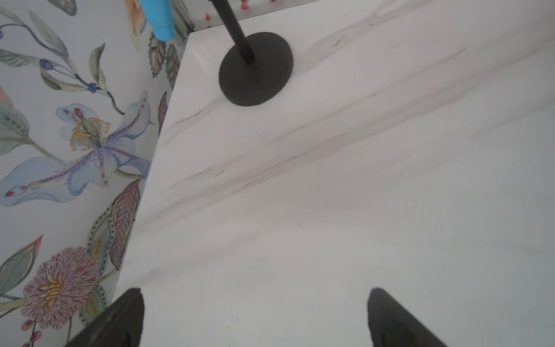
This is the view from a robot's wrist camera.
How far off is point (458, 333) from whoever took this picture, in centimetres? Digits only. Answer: 19.9
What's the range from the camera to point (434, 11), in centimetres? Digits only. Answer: 30.1
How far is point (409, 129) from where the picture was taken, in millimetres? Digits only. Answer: 261
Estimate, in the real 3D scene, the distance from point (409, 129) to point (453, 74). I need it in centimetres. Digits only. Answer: 7.4
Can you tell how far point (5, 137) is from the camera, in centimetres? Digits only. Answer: 23.3
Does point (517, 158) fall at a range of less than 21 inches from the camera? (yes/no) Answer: Yes.
